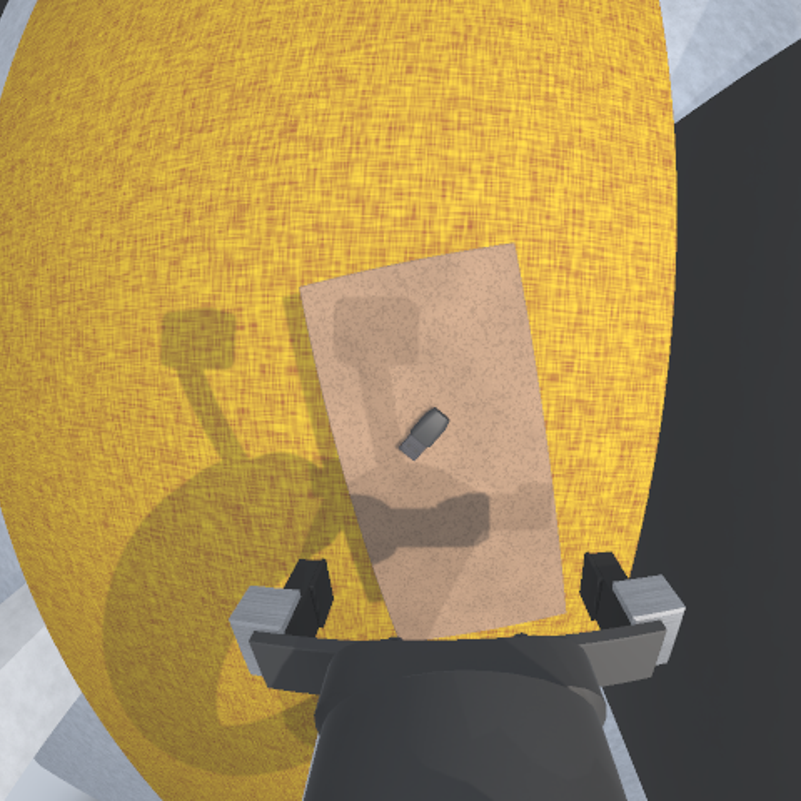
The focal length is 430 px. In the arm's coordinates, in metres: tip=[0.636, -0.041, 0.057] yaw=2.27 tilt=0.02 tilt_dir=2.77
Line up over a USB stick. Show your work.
USB stick: pixel (424, 433)
Where the gripper would land: (450, 480)
Error right in the picture ≈ -0.014 m
Error up in the picture ≈ 0.034 m
Picture right, in the arm's axes = (cos(yaw), sin(yaw)) = (cos(2.27), sin(2.27)) = (-0.644, 0.765)
Picture up, in the arm's axes = (-sin(yaw), cos(yaw)) = (-0.765, -0.644)
Move = error right * picture right + error up * picture up = -0.014 * (-0.644, 0.765) + 0.034 * (-0.765, -0.644) = (-0.017, -0.033) m
Target = tip + move = (0.636, -0.041) + (-0.017, -0.033) = (0.619, -0.074) m
Length of the move = sqrt((-0.017)^2 + (-0.033)^2) = 0.037 m
Lined up to begin with (within 0.02 m)? 0.037 >= 0.02, so no
